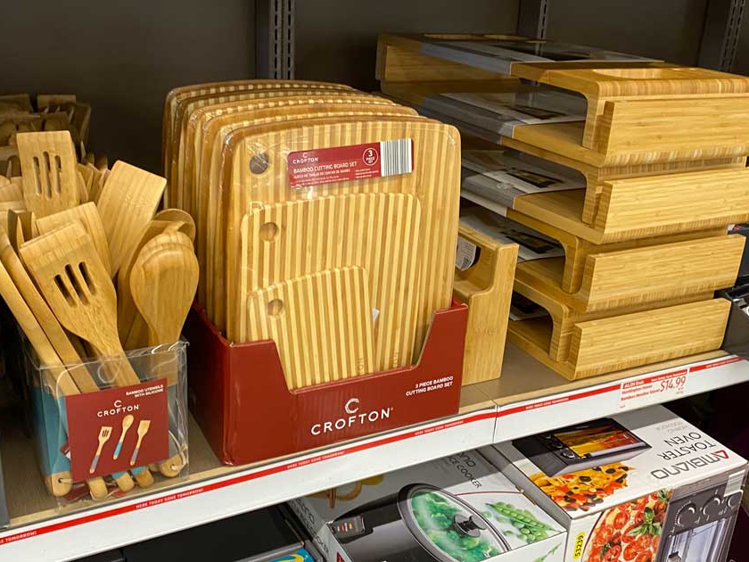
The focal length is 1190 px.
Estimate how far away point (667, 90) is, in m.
1.571
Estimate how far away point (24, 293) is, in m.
1.199
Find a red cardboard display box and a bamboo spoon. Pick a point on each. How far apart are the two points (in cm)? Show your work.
Red cardboard display box: pixel (319, 410), depth ~ 140.6 cm
Bamboo spoon: pixel (53, 339), depth ~ 123.3 cm
Gap in the image plane ~ 28.4 cm
Depth gap = 140.6 - 123.3 = 17.3 cm
Straight-line distance = sqrt(gap in the image plane**2 + depth gap**2) = sqrt(28.4**2 + 17.3**2) = 33.3 cm
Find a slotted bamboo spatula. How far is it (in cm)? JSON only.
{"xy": [81, 298], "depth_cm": 123.0}
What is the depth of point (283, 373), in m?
1.360
